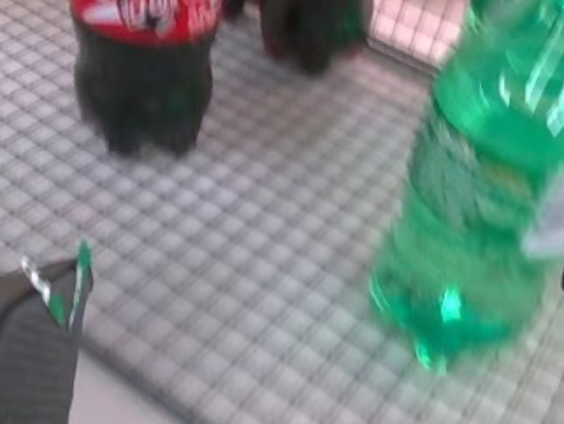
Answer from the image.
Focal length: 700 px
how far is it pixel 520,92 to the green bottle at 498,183 About 2.8cm.
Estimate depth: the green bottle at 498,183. I'd say 20.8cm.
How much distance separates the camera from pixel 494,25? 20.4cm, roughly.
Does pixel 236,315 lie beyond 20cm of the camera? yes
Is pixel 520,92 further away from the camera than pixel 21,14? no
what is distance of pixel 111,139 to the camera Somewhere near 30.2cm.
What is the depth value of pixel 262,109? 37.2cm, roughly.
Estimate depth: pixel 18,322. Estimated at 7.5cm.
